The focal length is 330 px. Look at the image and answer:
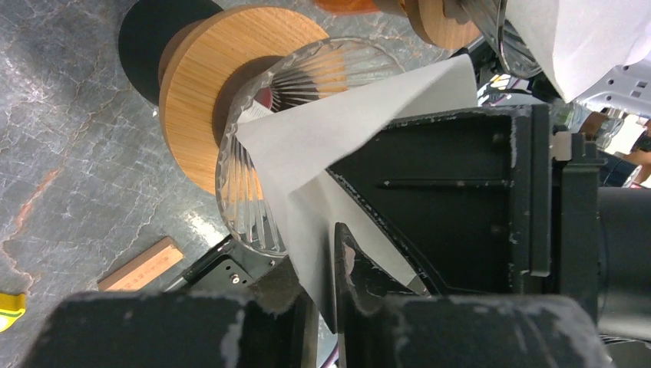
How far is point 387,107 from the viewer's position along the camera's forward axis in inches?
4.04

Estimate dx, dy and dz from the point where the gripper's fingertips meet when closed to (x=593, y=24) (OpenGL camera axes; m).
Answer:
(0.141, 0.103, -0.025)

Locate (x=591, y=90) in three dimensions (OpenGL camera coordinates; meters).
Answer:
(0.322, 0.116, -0.406)

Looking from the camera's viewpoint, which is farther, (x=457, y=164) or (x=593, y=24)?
(x=593, y=24)

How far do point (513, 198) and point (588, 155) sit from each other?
3.3cm

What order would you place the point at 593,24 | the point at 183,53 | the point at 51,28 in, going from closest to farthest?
the point at 183,53 → the point at 593,24 → the point at 51,28

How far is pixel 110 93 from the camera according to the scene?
0.244 m

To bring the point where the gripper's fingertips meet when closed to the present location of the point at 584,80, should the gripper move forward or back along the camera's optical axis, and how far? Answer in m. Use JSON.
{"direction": "forward", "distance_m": 0.039}

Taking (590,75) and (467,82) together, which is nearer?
(467,82)

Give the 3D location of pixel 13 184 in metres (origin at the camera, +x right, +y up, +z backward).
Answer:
(-0.228, 0.000, -0.236)

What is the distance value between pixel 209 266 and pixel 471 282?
0.335 meters

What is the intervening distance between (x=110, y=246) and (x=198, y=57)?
24.9 cm

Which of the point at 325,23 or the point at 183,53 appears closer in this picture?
the point at 183,53

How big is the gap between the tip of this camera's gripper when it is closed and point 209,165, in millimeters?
64

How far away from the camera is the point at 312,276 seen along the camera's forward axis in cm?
10.1

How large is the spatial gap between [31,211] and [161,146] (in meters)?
0.104

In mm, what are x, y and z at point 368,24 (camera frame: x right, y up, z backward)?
(40, 171, -353)

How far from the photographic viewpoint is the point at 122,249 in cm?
31.0

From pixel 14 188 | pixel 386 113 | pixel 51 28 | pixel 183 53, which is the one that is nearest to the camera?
pixel 386 113

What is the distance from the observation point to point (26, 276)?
0.271m

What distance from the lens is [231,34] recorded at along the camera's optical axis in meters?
0.138

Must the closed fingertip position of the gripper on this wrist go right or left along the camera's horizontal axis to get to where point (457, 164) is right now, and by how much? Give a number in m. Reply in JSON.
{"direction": "right", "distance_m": 0.046}

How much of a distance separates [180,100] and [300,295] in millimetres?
106

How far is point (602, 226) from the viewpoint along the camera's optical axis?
0.363ft

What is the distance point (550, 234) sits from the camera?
0.092 metres

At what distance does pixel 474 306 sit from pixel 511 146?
0.079 meters

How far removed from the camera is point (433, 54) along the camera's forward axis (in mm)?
441
